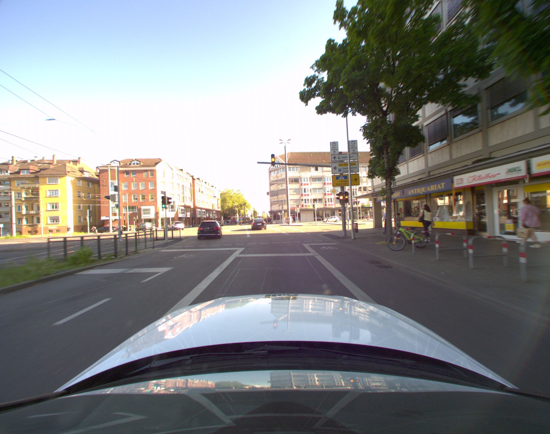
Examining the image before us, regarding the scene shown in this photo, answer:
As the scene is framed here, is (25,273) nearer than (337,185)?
Yes

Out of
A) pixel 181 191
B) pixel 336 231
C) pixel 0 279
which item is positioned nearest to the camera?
pixel 0 279

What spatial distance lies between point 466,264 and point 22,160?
99.6 m

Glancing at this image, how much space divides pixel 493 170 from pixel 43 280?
14.3 m

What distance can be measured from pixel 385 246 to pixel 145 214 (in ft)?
201

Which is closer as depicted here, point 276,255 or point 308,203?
point 276,255

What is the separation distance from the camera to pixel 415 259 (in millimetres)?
6297

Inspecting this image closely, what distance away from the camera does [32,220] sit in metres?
53.4

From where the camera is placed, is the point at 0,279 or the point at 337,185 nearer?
the point at 0,279

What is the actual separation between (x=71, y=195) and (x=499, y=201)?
254 feet

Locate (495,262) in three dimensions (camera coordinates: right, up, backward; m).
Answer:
(5.60, -1.19, -5.32)

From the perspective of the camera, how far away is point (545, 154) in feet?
20.0

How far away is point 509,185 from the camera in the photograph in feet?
27.8

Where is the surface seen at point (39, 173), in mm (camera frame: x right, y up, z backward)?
(-64469, 11380, -55395)

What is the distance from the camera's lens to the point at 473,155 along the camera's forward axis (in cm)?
992

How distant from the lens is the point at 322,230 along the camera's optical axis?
2057 cm

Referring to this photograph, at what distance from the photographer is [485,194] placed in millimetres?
9414

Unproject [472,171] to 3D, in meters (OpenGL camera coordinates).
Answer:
(7.84, 1.78, -8.33)

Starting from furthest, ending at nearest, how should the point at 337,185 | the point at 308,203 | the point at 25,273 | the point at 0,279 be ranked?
the point at 308,203 > the point at 337,185 > the point at 25,273 > the point at 0,279

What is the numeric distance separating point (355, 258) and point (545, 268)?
4.21 meters

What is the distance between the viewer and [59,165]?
59254 millimetres

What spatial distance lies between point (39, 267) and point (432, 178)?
50.1 feet

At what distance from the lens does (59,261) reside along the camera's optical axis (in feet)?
25.6
